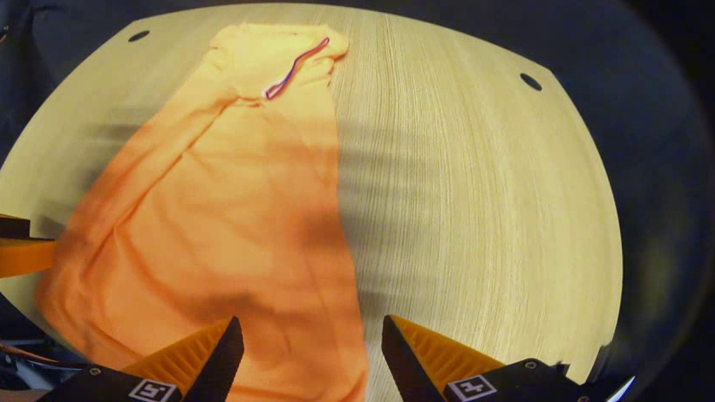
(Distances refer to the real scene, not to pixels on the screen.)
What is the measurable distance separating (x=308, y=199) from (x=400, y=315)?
123 millimetres

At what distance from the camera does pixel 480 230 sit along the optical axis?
9.17 inches

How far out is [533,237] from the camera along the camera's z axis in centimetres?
24.3

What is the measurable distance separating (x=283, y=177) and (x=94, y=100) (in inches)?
14.67

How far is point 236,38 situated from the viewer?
1.048 ft

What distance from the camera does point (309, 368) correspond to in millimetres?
152

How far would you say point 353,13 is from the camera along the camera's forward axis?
1.484 ft

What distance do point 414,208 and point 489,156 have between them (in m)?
0.132

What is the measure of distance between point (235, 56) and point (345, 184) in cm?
25.2

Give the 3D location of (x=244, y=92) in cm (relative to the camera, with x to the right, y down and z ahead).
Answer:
(-11.1, -13.0, 24.8)

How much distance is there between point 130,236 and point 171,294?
2.62 inches

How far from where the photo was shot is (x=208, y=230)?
0.180 metres

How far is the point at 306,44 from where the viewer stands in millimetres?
310

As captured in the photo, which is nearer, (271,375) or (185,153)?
(271,375)

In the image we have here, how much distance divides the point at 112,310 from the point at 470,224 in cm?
31.3

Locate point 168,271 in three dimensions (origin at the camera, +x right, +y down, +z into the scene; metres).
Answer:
(-0.134, 0.058, 0.158)

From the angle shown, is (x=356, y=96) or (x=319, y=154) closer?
(x=319, y=154)

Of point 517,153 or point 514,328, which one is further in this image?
point 517,153

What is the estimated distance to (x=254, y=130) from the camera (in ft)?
0.776

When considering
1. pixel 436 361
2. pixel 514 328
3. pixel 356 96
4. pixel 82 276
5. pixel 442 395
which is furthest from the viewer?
pixel 356 96

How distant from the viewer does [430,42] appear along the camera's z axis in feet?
1.410

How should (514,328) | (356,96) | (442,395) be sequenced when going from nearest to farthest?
1. (442,395)
2. (514,328)
3. (356,96)

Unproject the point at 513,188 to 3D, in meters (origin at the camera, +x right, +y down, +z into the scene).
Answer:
(0.174, -0.017, 0.269)
